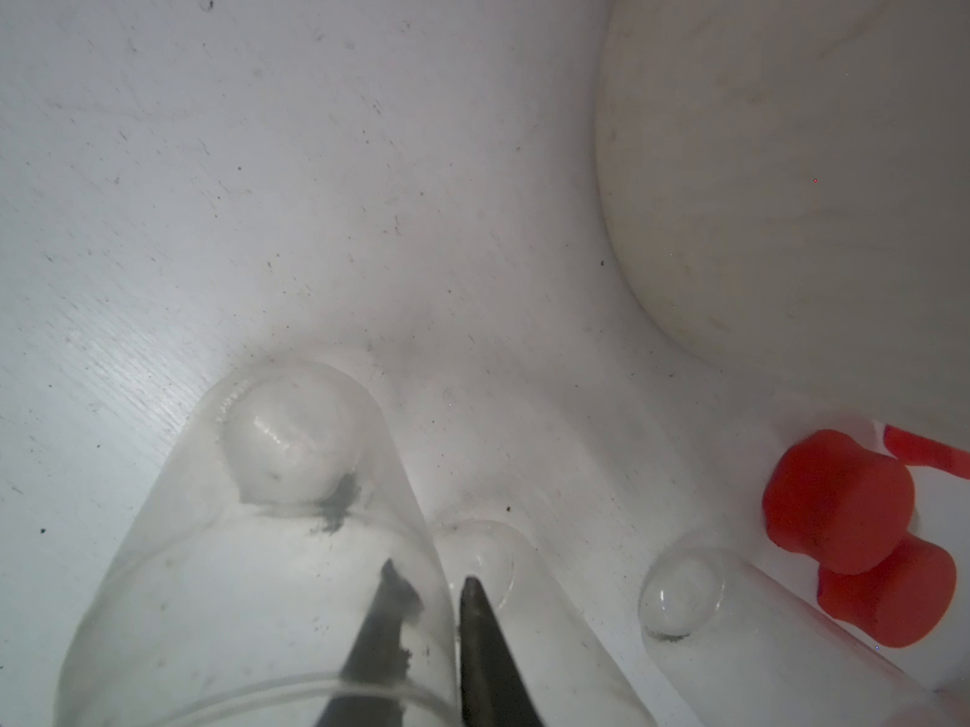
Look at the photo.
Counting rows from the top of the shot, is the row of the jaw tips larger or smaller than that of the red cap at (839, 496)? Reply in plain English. The row number is larger for the jaw tips.
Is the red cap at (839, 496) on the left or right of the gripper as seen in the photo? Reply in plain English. Horizontally, the red cap at (839, 496) is offset from the gripper to the right.
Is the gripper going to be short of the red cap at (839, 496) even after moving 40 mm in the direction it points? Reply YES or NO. YES.
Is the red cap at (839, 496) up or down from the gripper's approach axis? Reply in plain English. In the gripper's own frame, pointing straight at the red cap at (839, 496) requires the gripper to move down.
